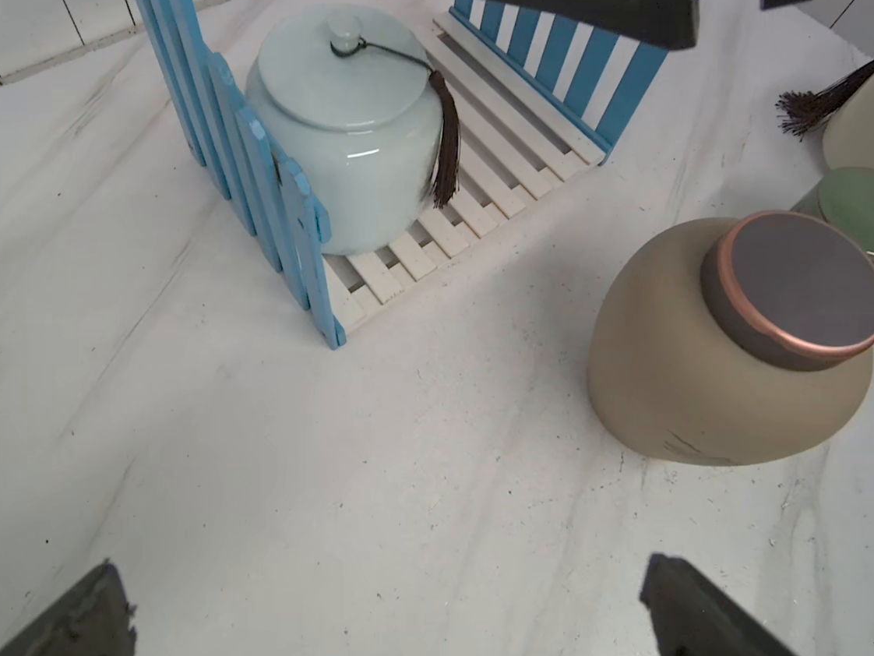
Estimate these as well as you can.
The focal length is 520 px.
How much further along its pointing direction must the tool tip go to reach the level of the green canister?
10.5 in
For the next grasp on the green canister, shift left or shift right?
right
